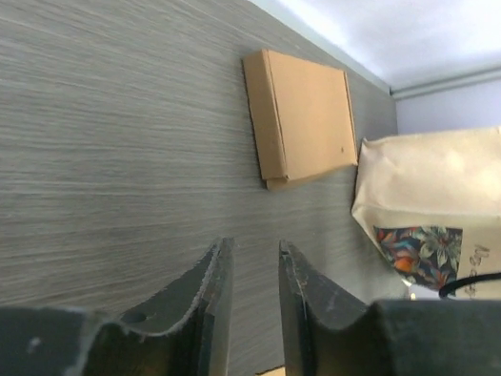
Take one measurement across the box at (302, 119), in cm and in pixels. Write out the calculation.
True size: about 13.6 cm
Endpoints: (292, 57), (312, 179)
Size in the image = sqrt((312 - 292)^2 + (179 - 57)^2) = 124 px
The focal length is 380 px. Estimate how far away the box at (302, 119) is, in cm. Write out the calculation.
Depth = focal length * true size / size in the image = 380 * 13.6 / 124 = 41.7 cm
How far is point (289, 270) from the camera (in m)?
0.10
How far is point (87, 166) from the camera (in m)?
0.25
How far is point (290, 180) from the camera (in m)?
0.39
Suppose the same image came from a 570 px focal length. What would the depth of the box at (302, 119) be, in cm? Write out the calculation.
Depth = focal length * true size / size in the image = 570 * 13.6 / 124 = 62.5 cm
